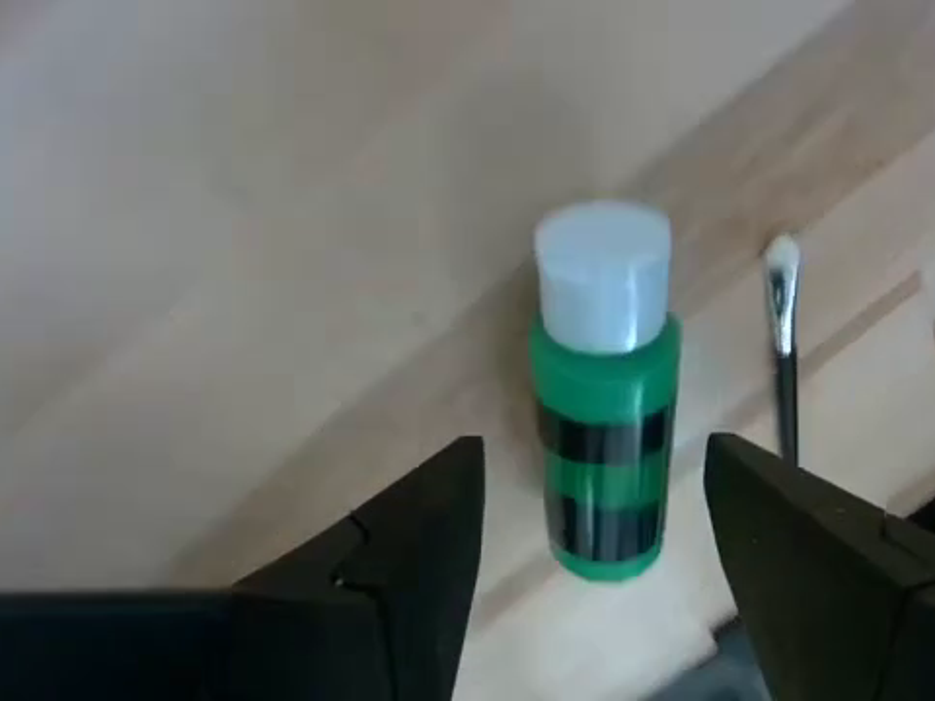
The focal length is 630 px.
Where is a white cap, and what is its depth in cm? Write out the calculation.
Position in the image: (602, 269)
Opposite edges: (602, 201), (602, 353)
Size in pixels = 353 - 201 = 152 px
True size ≈ 3.0 cm
Distance from the camera = focal length · true size / size in pixels = 630 · 3.0 / 152 = 12.4 cm
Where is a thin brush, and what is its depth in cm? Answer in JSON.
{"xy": [782, 361], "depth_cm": 18.8}
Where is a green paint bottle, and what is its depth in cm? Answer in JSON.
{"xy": [602, 439], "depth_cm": 12.9}
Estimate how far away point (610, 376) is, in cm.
12.2
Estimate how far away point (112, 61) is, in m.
0.095
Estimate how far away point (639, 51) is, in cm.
12.2
